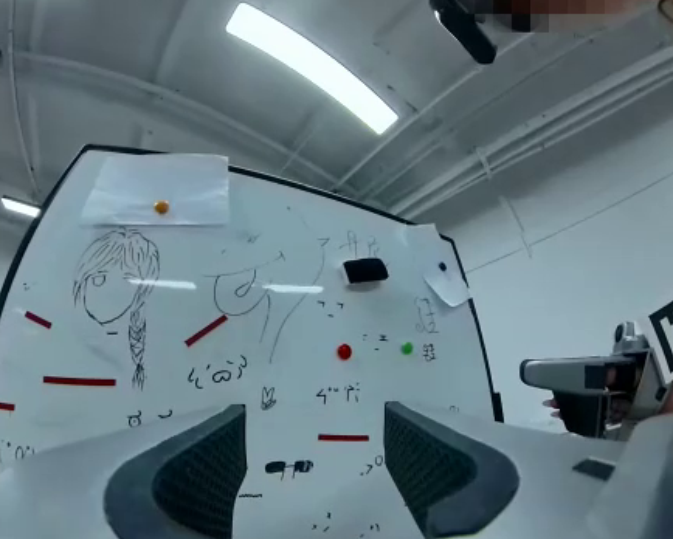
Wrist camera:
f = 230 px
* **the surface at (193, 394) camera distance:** 0.284 metres
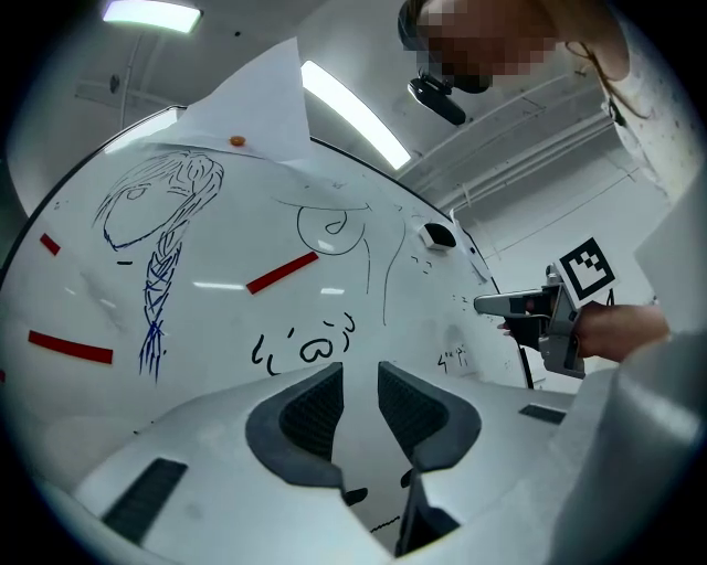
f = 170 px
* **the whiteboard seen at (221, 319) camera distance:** 0.104 metres
